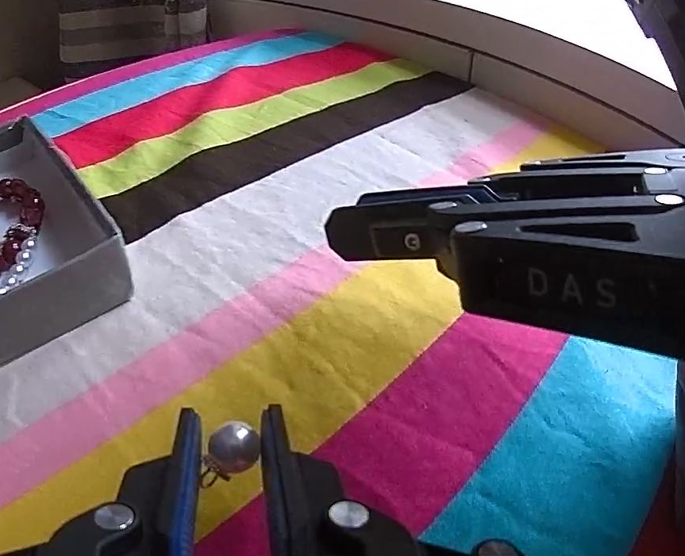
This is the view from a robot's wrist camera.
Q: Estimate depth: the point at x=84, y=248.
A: 0.20 meters
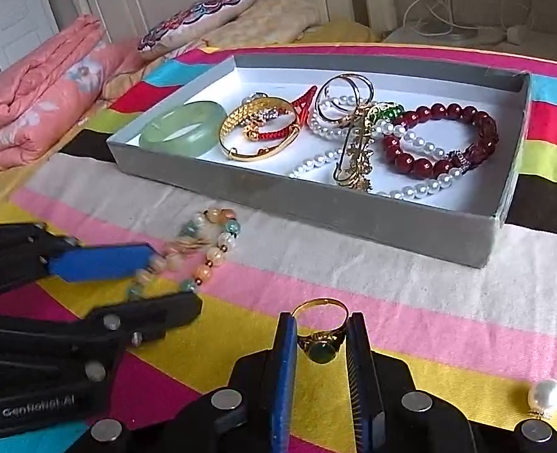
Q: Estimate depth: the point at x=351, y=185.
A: 0.21 meters
